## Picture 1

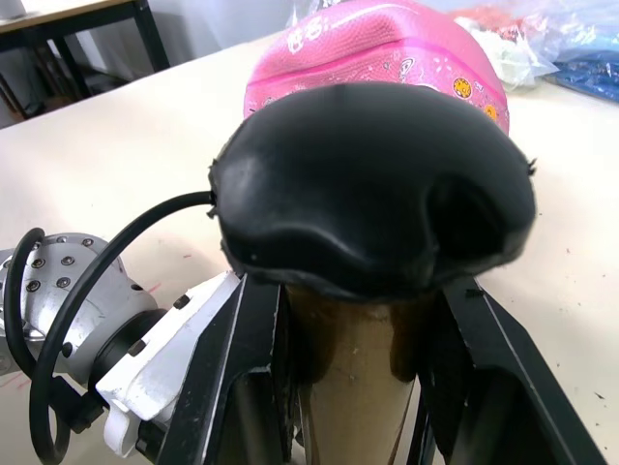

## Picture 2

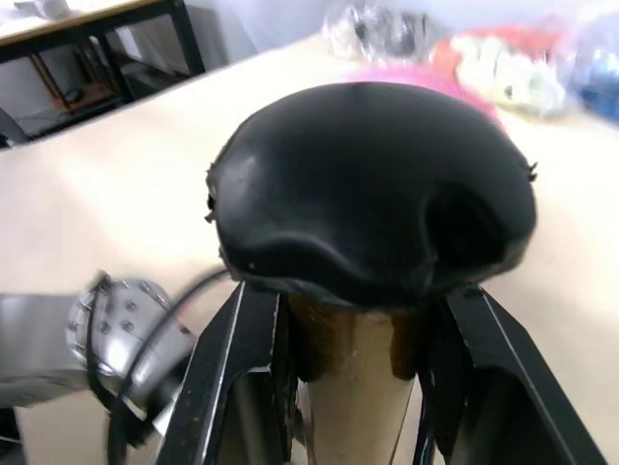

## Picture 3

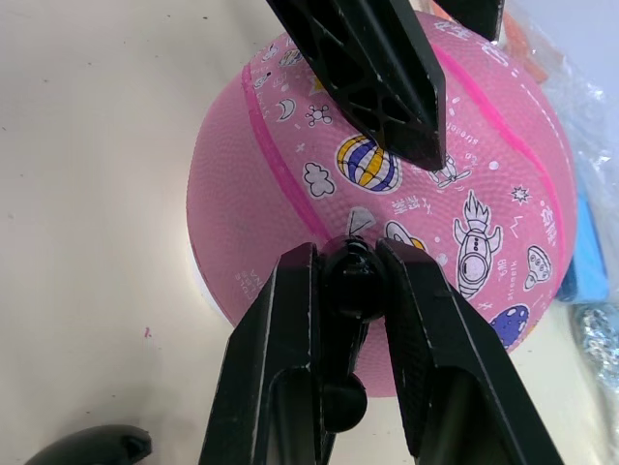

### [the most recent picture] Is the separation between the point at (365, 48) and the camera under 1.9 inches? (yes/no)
no

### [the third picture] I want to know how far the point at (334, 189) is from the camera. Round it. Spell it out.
four inches

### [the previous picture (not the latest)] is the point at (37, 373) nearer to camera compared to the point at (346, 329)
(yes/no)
no

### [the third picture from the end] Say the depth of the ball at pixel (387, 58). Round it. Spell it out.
six inches

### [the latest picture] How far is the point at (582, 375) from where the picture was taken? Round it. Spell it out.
eighteen inches

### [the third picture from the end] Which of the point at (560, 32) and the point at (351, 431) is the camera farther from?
the point at (560, 32)

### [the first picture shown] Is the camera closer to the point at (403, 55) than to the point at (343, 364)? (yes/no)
no

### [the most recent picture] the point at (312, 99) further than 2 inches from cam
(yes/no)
yes

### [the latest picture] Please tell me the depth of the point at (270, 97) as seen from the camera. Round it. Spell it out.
five inches

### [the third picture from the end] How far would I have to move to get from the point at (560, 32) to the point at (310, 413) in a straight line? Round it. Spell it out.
twenty-two inches

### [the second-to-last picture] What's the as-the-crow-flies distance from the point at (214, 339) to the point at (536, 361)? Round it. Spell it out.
two inches

